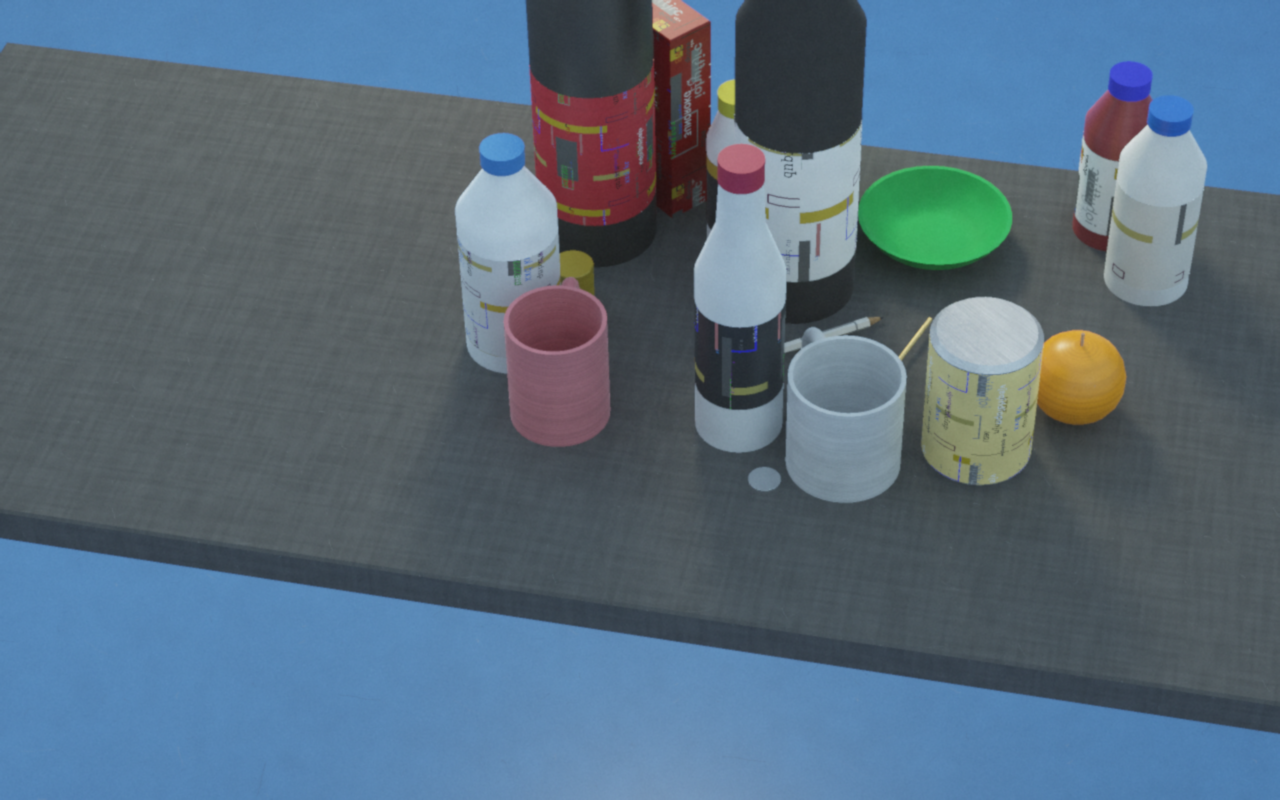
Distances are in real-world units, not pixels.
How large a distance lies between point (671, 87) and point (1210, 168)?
49.00 inches

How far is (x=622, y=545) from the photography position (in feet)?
5.734

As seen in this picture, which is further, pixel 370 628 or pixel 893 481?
pixel 370 628

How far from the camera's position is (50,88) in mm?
2119

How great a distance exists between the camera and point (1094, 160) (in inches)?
75.01

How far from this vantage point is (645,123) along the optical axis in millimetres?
1884

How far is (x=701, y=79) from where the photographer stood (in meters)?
1.920

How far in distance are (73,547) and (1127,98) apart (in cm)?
79.3

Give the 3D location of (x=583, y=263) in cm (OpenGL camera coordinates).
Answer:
(-4.0, 9.7, -188.7)

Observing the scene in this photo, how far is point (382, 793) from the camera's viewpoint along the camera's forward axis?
7.771 ft

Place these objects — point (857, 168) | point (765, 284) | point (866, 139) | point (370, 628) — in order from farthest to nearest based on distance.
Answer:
point (866, 139) > point (370, 628) > point (857, 168) > point (765, 284)

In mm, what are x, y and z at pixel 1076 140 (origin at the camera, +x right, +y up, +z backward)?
(497, 295, -3023)

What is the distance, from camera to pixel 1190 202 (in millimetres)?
1848

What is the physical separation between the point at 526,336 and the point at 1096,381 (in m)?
0.387

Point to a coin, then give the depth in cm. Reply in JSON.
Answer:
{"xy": [764, 479], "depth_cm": 178.6}

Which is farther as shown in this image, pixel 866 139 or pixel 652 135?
pixel 866 139

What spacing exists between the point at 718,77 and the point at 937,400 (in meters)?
1.431

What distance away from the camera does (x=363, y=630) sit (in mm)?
2509
